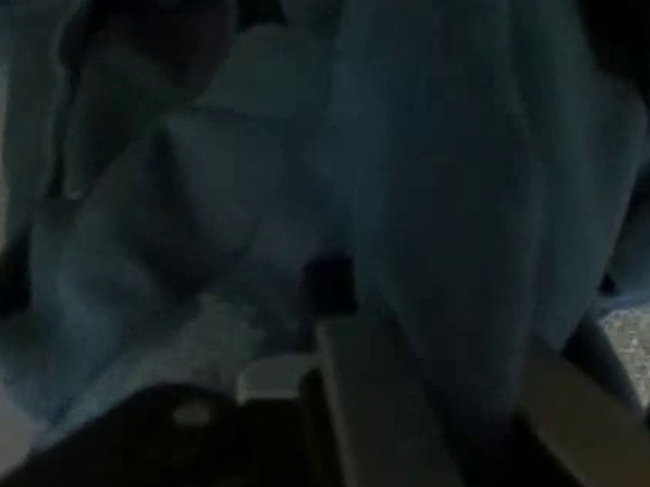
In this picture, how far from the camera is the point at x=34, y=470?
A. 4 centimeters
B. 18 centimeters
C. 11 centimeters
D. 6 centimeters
C
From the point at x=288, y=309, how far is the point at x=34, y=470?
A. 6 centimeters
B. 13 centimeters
A
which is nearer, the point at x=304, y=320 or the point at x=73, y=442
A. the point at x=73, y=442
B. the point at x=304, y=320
A
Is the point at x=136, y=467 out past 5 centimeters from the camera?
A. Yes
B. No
A
